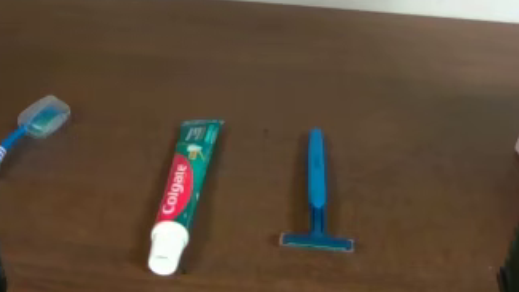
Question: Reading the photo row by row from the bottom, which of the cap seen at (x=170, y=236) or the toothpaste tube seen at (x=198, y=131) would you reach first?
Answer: The cap.

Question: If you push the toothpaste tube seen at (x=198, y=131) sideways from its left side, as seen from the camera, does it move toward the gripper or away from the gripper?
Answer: Toward the gripper.

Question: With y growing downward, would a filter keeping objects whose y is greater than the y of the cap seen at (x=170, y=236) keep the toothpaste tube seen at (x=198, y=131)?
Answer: No.

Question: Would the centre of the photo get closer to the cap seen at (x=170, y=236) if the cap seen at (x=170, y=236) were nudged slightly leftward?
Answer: No.

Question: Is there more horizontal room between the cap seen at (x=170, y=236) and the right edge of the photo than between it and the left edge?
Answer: Yes.

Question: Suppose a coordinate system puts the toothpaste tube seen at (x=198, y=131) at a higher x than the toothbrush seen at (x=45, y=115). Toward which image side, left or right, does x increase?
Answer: Right.

